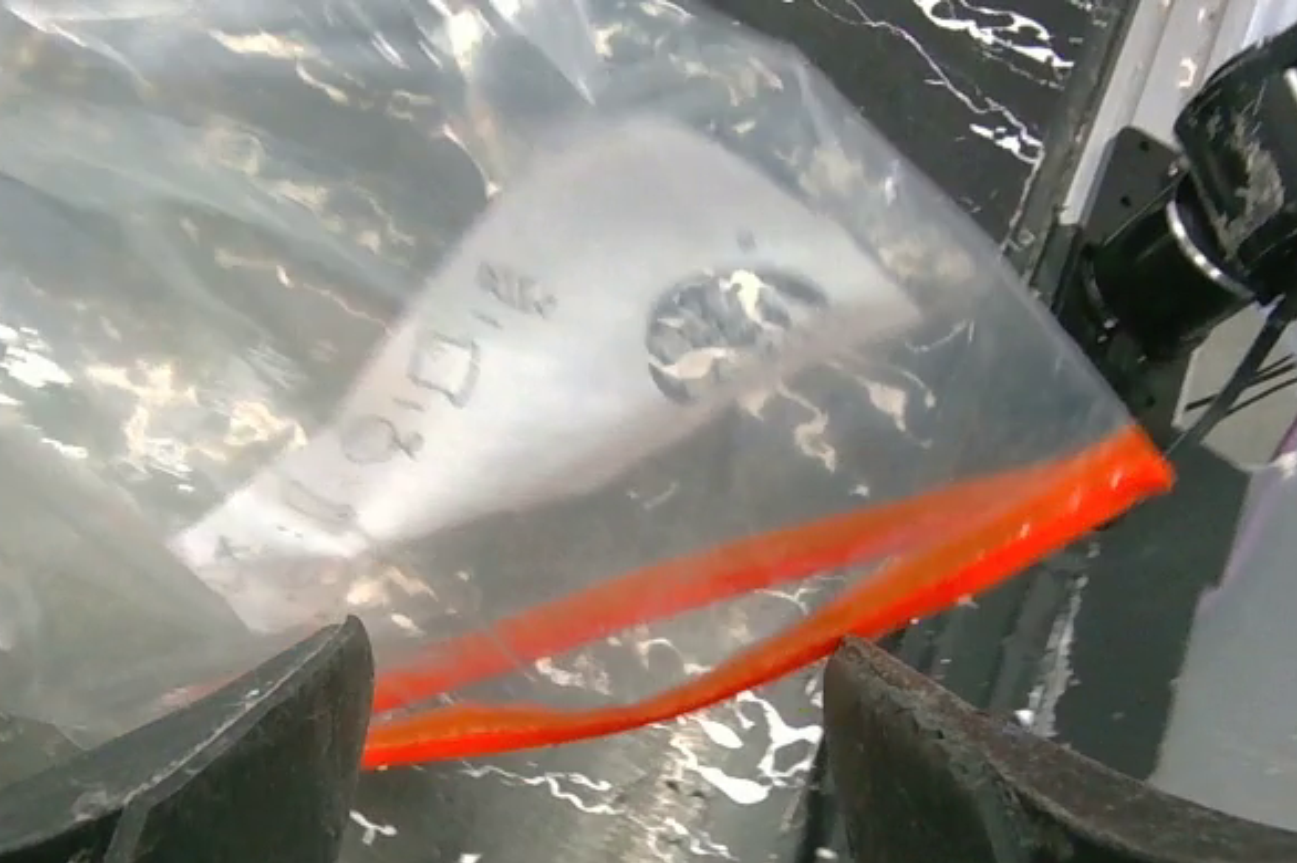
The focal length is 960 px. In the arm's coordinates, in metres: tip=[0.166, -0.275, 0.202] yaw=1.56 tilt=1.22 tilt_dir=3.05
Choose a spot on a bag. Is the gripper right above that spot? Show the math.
Bag: at (246, 319)
Spot straight below the gripper: (481, 778)
Offset right in the image ≈ -0.096 m
Offset up in the image ≈ 0.160 m
Image right, in the arm's axes = (cos(yaw), sin(yaw)) = (cos(1.56), sin(1.56)) = (0.011, 1.000)
Image up, in the arm's axes = (-sin(yaw), cos(yaw)) = (-1.000, 0.011)
Move = offset right × image right + offset up × image up = -0.096 × (0.011, 1.000) + 0.160 × (-1.000, 0.011) = (-0.161, -0.094) m
Target = tip + move = (0.166, -0.275) + (-0.161, -0.094) = (0.005, -0.369) m
Distance to move = √((-0.161)² + (-0.094)²) = 0.186 m
Lined up (within 0.02 m)? 0.186 ≥ 0.02, so no
